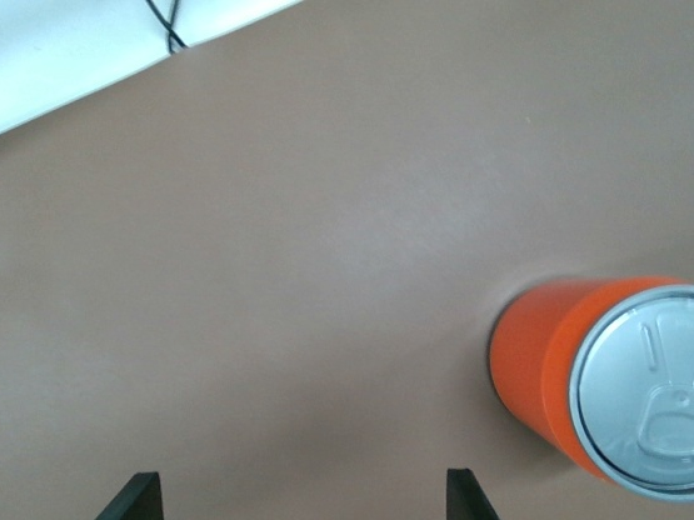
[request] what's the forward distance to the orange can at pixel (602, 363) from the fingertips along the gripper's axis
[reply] 20.6 cm
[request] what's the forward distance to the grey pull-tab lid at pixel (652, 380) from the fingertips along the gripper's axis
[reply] 20.0 cm
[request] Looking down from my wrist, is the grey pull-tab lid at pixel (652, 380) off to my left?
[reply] nope
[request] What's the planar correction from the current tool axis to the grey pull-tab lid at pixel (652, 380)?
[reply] right by 25.4 cm, down by 2.4 cm
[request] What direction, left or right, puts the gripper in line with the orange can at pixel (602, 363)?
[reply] right
